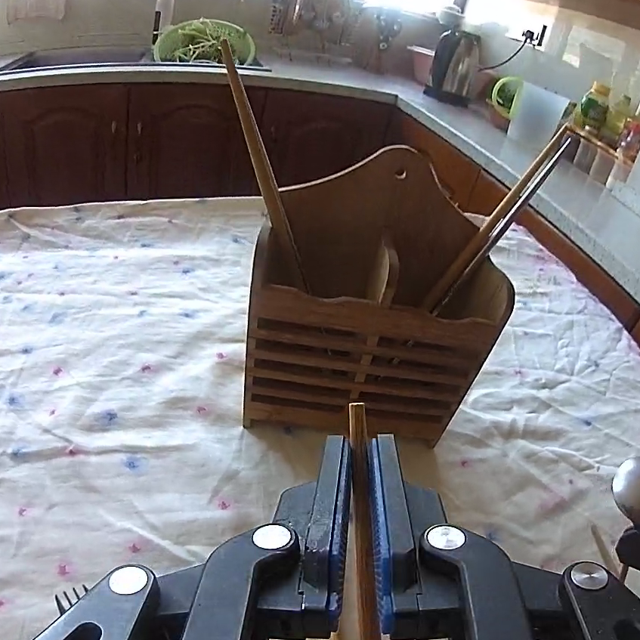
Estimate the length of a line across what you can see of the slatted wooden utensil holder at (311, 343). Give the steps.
Actual size ≈ 14.7 cm
Edges: (251, 279), (513, 304)
Size in pixels = √((513 - 251)² + (304 - 279)²) = 263 px
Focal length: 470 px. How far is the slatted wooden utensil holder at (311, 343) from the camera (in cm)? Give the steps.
Depth = focal length × actual size / size in pixels = 470 × 14.7 / 263 = 26.3 cm
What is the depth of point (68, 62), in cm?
108.2
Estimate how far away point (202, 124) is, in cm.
107.6
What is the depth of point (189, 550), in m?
0.231
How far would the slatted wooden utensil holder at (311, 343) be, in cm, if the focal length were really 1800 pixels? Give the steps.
Depth = focal length × actual size / size in pixels = 1800 × 14.7 / 263 = 100.6 cm
